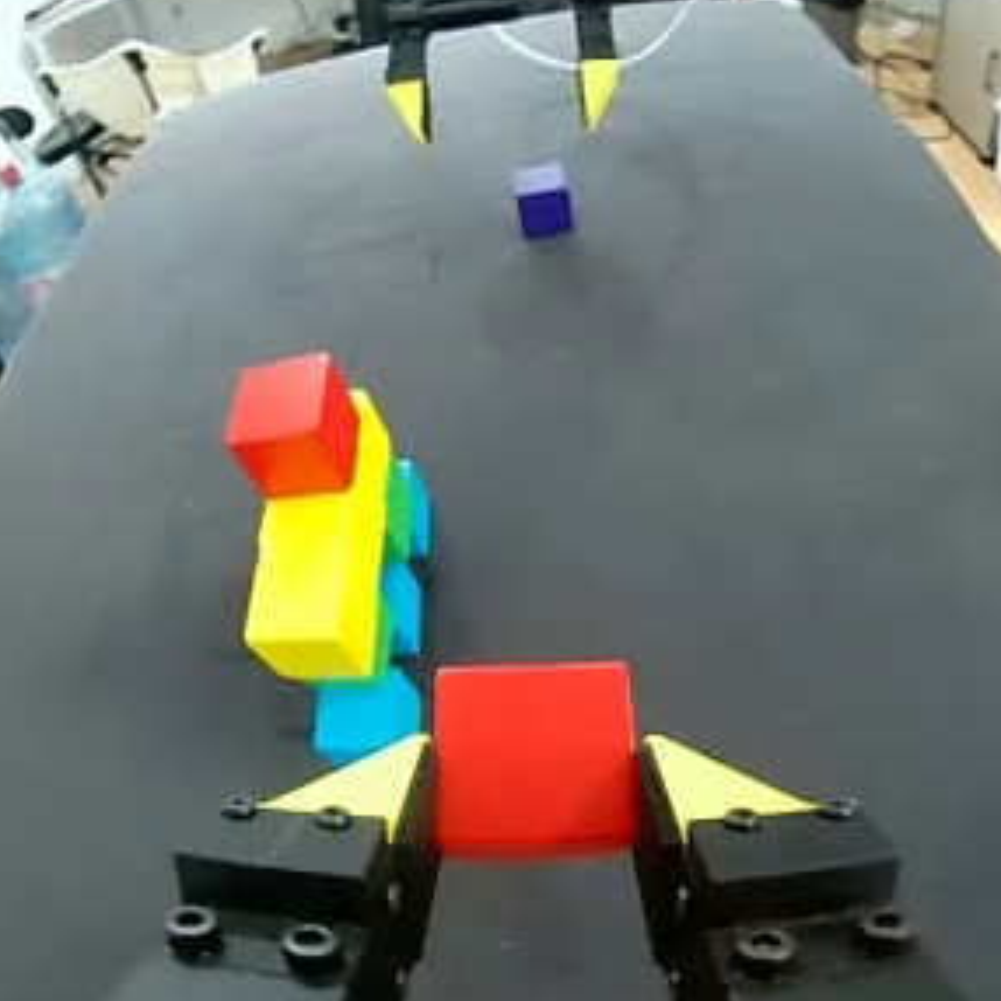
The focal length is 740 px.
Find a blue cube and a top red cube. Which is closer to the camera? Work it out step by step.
Blue cube: at (365, 715), depth ≈ 23.6 cm
Top red cube: at (295, 425), depth ≈ 19.8 cm
Comparison: 19.8 < 23.6
Closer: top red cube
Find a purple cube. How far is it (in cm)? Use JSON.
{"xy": [544, 197], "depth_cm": 40.2}
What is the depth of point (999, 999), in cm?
16.6
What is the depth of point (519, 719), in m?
0.11
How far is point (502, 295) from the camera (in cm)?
39.8
